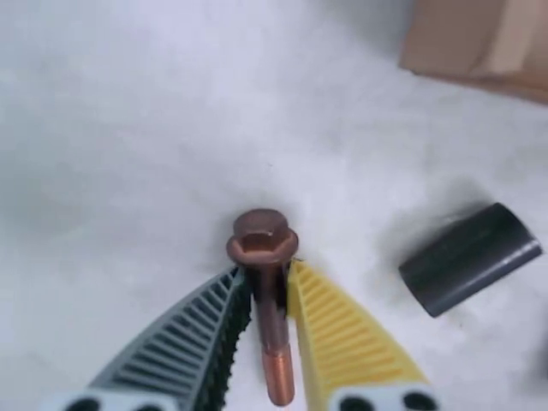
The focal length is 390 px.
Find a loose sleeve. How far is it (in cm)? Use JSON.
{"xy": [469, 269], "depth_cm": 10.5}
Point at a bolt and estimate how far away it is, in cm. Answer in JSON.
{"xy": [261, 244], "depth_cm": 11.0}
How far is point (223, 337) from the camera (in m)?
0.095
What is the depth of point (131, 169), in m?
0.115
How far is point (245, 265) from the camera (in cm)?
11.2
